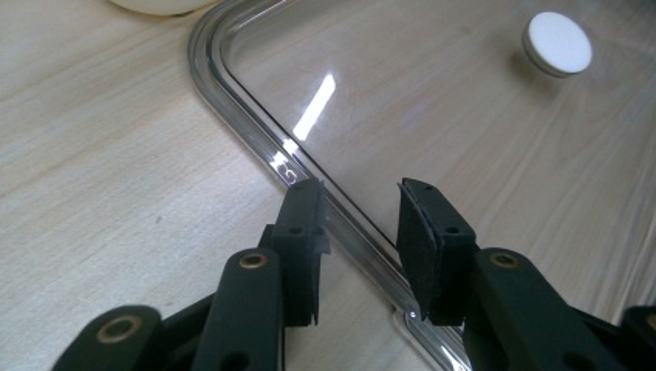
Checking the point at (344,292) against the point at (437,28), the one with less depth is the point at (344,292).
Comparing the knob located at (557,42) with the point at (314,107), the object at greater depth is the knob located at (557,42).
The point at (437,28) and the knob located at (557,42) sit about 62mm from each other.
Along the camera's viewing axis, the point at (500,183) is 147mm out.
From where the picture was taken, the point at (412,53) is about 162mm away.
